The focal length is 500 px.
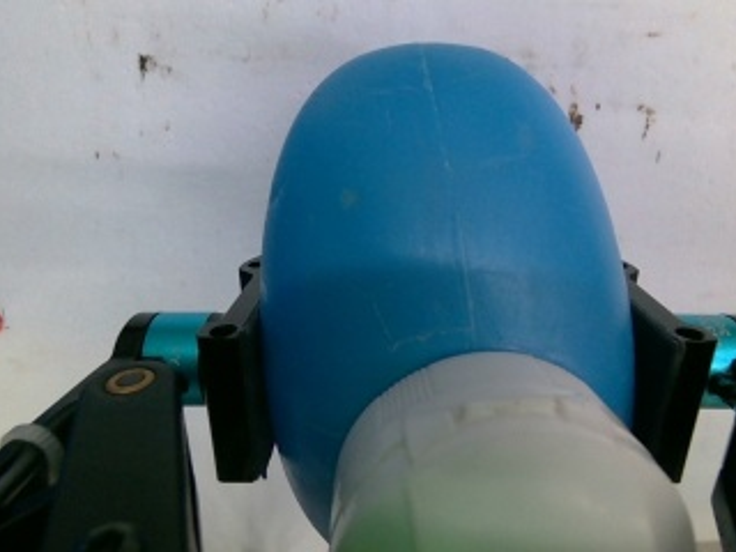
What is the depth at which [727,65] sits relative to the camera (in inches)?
8.25

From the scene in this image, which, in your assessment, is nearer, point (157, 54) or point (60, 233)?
point (157, 54)

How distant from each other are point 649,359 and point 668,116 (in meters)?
0.179

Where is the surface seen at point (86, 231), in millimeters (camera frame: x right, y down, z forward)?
(-123, -20, 223)

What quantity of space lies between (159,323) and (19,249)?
0.577 ft

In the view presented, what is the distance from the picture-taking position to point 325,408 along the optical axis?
0.078 m

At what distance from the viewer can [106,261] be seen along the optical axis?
22.7 cm

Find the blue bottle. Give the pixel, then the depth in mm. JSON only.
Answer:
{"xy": [442, 231], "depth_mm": 77}

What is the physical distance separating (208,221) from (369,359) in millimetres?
168

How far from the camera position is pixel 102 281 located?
230mm

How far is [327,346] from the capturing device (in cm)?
7.9

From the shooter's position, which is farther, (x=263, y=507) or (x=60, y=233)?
(x=263, y=507)

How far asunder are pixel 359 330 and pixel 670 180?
0.690 feet

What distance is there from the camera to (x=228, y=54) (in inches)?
8.01

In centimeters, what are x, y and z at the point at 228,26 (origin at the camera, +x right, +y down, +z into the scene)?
(-5.5, -9.9, 20.0)

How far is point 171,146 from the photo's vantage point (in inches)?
8.40

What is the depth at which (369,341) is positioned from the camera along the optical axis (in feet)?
0.247

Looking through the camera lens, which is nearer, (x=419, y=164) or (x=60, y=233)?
(x=419, y=164)
